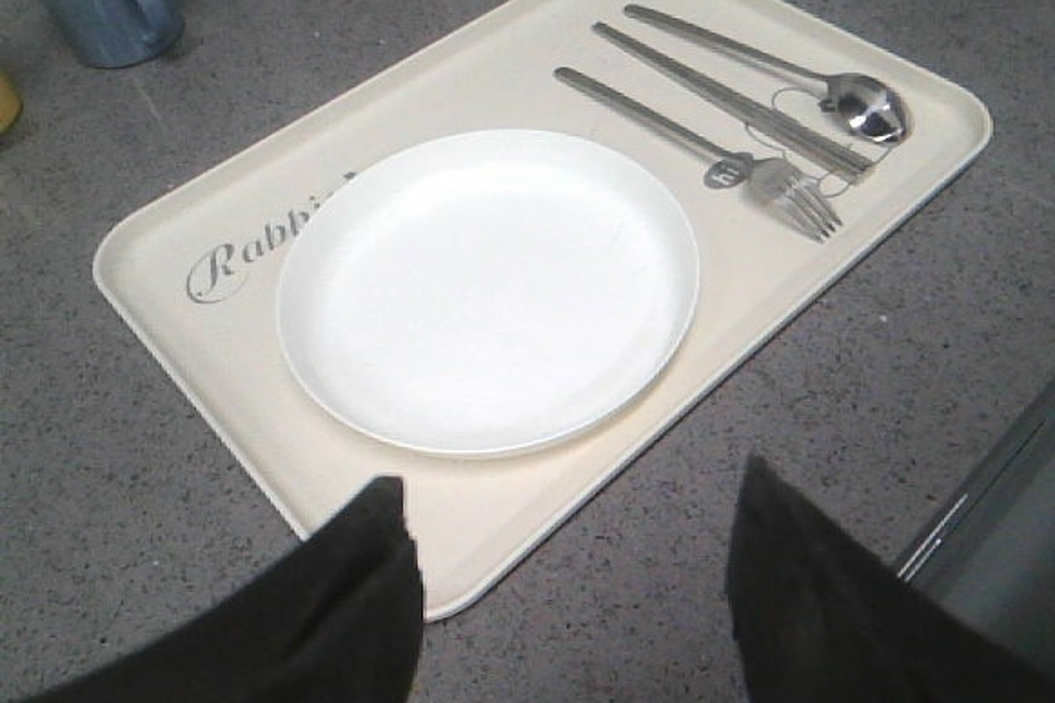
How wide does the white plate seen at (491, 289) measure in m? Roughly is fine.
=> Maybe 0.18 meters.
